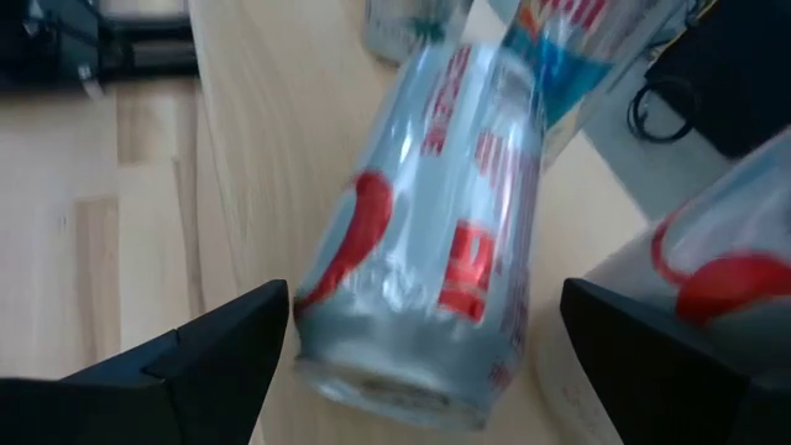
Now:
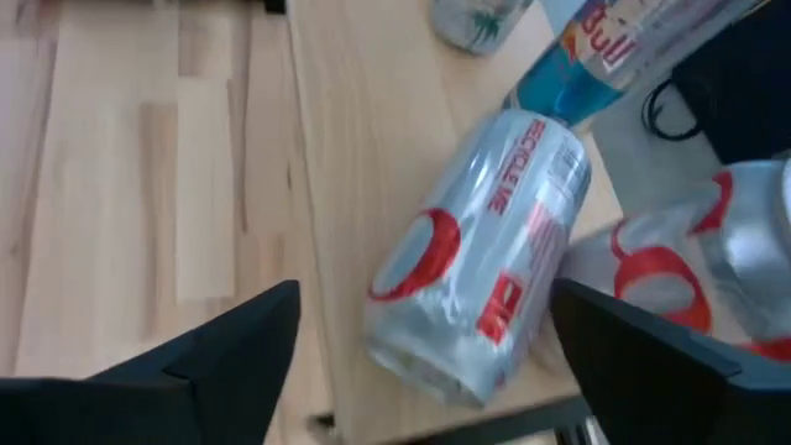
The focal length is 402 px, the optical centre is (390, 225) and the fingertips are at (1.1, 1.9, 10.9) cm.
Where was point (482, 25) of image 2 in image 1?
[424, 32]
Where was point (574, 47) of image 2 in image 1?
[532, 21]
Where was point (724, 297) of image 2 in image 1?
out of view
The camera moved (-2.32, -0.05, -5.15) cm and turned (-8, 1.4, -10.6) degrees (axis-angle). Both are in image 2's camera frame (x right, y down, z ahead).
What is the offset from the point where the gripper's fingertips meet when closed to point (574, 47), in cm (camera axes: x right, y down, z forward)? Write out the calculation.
Same point in image 1: (532, 21)
Lens distortion: small
Corrected for the turn = (532, 21) rotated by (8, -1.4, 10.6) degrees = (575, -20)
Shift in y = -20 - 47 = -67 px
Pixels from centre = -20 - 225 = -245 px
Depth = (focal length × move down - pixels from centre × move ahead) / shift = (402 × (-0.05) - (-245) × (-5.15)) / (-67) = (-20.1 - 1261.75) / (-67) = -1281.85 / (-67) = 19.1 cm
Right of the camera = (x - centre x) × depth / focal length = (574 - 390) × 19.1 / 402 = 8.7 cm
Down from the camera = (y - centre y) × depth / focal length = (47 - 225) × 19.1 / 402 = -8.5 cm
From the fingertips = (right, down, depth) - fingertips = (8.7, -8.5, 19.1) - (1.1, 1.9, 10.9) = (7.6, -10.4, 8.2) cm
Between the fingers? no
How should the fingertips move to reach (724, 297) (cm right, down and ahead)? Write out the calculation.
Same point in image 1: out of view, so can't triangulate
Depth ≈ 11.2 cm
Right of the camera = (x - centre x) × depth / focal length = (724 - 390) × 11.2 / 402 = 9.3 cm
Down from the camera = (y - centre y) × depth / focal length = (297 - 225) × 11.2 / 402 = 2.0 cm
From the fingertips = (right, down, depth) - fingertips = (9.3, 2.0, 11.2) - (1.1, 1.9, 10.9) = (8.2, 0.1, 0.3) cm
Between the fingers? no
